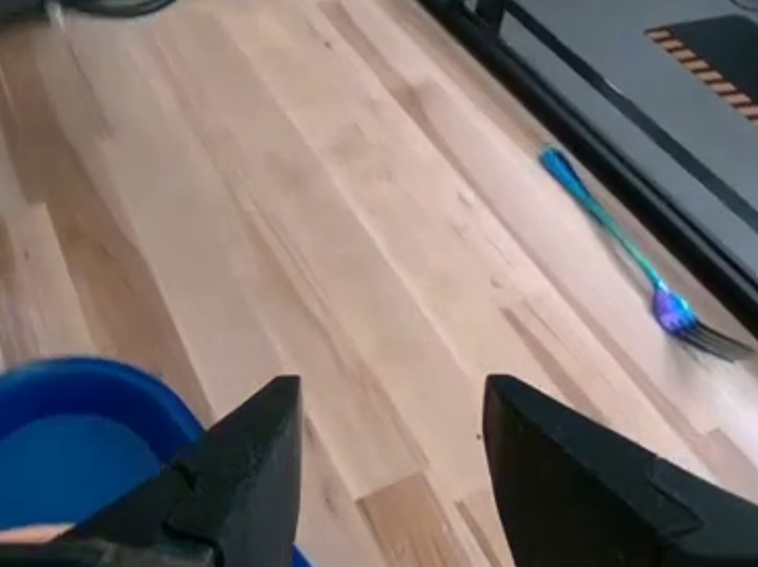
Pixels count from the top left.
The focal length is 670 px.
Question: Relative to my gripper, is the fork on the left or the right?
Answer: right

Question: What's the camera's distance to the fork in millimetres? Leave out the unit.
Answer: 405

